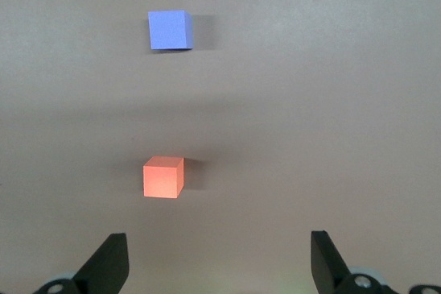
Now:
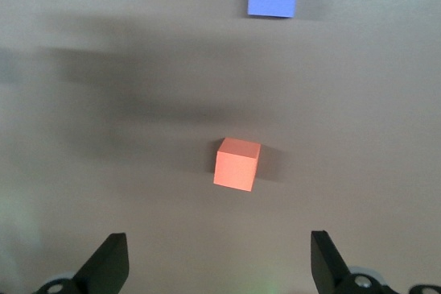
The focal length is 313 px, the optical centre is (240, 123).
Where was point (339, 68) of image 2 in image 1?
[235, 85]
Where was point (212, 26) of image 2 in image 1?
[129, 63]
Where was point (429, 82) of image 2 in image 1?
[306, 88]
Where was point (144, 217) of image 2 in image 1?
[88, 244]
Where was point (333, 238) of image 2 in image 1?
[261, 234]
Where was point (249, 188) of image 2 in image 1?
[175, 196]
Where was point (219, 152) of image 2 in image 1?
[145, 167]
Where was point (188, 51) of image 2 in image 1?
[112, 85]
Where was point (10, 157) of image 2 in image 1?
out of view
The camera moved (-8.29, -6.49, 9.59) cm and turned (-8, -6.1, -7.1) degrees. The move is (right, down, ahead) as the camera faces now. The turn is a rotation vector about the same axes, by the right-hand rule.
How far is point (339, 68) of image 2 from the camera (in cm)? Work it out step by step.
Same point in image 1: (235, 85)
Lens distortion: small
Corrected for the turn = (235, 85) rotated by (8, 6.1, 7.1) degrees = (276, 41)
Parallax in x = 276 - 339 = -63 px
Pixels from centre = 276 - 240 = 36 px
Depth = (focal length * move right - pixels from centre * move ahead) / parallax = (313 * (-8.29) - 36 * 9.59) / (-63) = (-2594.77 - 345.24) / (-63) = -2940.01 / (-63) = 46.7 cm
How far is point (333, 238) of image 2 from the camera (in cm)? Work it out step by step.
Same point in image 1: (261, 234)
Lens distortion: small
Corrected for the turn = (261, 234) rotated by (8, 6.1, 7.1) degrees = (282, 191)
Parallax in x = 282 - 333 = -51 px
Pixels from centre = 282 - 240 = 42 px
Depth = (focal length * move right - pixels from centre * move ahead) / parallax = (313 * (-8.29) - 42 * 9.59) / (-51) = (-2594.77 - 402.78) / (-51) = -2997.55 / (-51) = 58.8 cm
